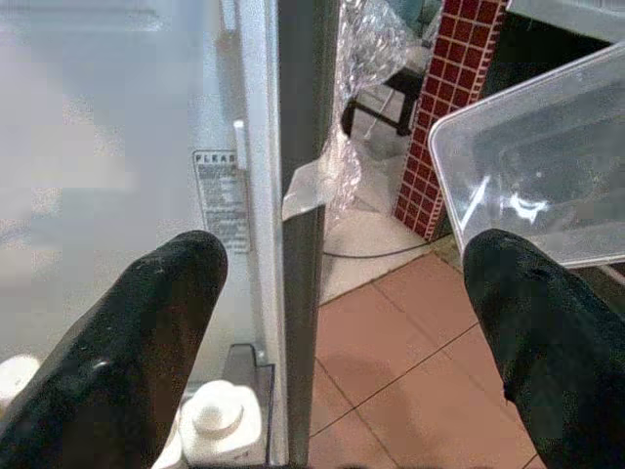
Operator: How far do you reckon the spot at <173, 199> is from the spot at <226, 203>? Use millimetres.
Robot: 32 mm
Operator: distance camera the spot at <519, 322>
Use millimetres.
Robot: 76 mm
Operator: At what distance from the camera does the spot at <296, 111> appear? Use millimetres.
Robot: 231 mm
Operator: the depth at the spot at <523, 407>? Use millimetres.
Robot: 74 mm
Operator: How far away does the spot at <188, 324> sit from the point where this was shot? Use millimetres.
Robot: 80 mm
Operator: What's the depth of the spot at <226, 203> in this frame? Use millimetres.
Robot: 252 mm
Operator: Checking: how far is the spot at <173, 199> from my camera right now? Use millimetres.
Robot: 248 mm
